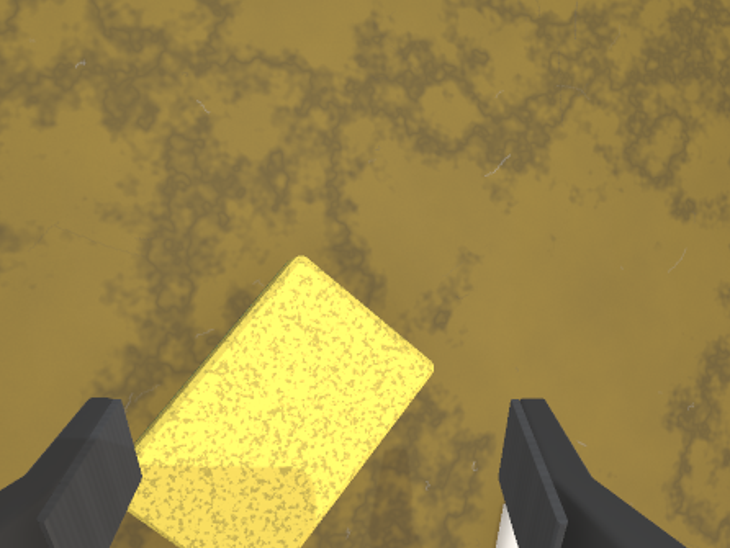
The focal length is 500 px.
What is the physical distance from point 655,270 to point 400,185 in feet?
0.41

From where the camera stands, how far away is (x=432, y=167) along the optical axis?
209mm

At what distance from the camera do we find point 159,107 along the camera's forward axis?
0.613 ft

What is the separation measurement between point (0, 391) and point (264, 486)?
0.10m

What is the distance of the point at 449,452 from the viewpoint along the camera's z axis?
21.2cm

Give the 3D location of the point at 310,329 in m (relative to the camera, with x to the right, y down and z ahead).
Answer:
(-0.017, 0.017, 0.159)

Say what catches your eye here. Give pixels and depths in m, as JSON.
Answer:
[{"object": "sponge", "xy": [274, 424], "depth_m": 0.157}]

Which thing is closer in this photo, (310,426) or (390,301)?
(310,426)

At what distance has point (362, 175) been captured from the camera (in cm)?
20.3

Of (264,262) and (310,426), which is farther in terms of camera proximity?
(264,262)

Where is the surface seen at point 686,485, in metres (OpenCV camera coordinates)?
(0.146, 0.096, 0.235)

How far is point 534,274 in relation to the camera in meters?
0.22

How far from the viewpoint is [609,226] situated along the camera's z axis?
0.744 feet

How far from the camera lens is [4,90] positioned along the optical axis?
6.93 inches

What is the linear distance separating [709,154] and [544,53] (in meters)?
0.09

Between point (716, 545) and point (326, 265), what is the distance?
22.2cm

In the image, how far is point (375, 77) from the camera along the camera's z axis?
0.20m
